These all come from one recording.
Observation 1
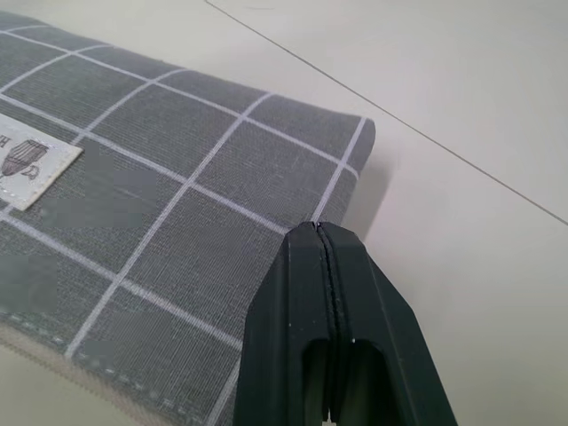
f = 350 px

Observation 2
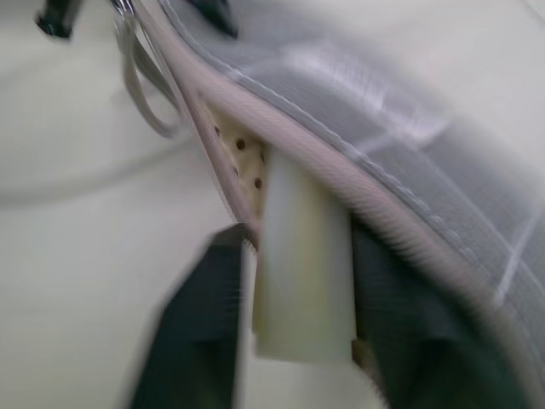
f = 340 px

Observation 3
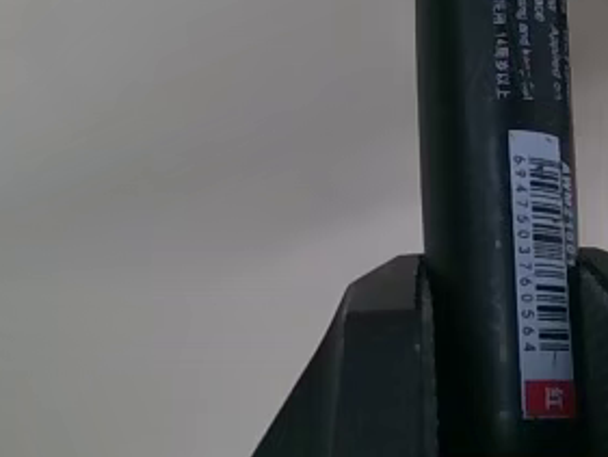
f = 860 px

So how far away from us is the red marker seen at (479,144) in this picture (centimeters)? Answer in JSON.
{"answer_cm": 8.8}
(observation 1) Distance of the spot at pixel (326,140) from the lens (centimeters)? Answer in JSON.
{"answer_cm": 13.1}
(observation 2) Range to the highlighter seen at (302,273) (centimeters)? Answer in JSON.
{"answer_cm": 7.5}
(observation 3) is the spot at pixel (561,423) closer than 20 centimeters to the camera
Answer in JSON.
{"answer": true}
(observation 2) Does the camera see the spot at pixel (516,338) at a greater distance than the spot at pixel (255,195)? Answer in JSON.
{"answer": false}
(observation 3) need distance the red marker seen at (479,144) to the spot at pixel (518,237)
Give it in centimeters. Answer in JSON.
{"answer_cm": 1.1}
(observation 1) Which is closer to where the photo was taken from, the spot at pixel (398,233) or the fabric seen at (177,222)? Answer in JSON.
{"answer": "fabric seen at (177,222)"}
